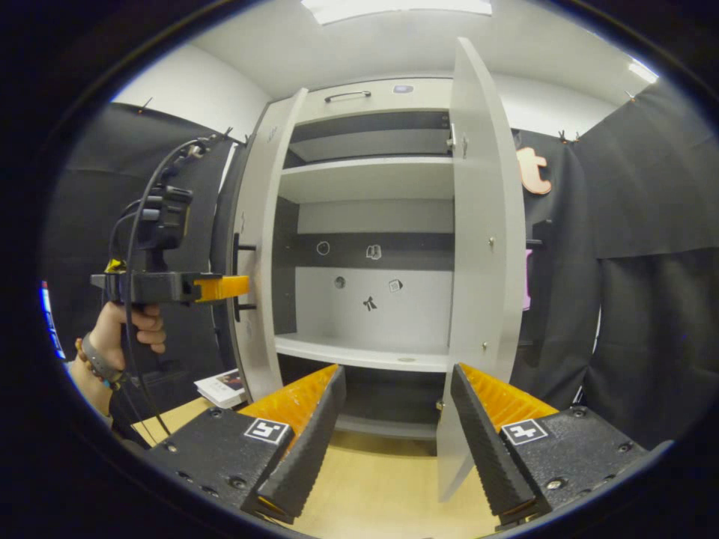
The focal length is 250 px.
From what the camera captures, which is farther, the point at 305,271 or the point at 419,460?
the point at 305,271

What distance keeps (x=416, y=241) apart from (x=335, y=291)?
19.5 cm

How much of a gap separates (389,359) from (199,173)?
0.856m

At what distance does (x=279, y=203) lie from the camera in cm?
44.9

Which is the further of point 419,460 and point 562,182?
point 562,182

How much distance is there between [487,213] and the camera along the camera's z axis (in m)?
0.124

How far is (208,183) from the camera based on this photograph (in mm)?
655

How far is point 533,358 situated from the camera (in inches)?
19.77

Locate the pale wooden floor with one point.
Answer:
(380, 486)

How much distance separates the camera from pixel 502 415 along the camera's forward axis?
6.7 centimetres

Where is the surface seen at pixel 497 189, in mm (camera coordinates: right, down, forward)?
(66, -47, 102)

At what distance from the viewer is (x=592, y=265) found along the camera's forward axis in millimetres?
439

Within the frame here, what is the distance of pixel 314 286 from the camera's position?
1.661 ft

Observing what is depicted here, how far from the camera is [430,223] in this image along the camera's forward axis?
0.434 metres

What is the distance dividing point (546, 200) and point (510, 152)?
22.56 inches

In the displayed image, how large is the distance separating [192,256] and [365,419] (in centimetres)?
69.5

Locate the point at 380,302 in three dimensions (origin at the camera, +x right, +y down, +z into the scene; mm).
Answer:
(41, 72, 469)

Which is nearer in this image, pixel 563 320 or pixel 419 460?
pixel 419 460
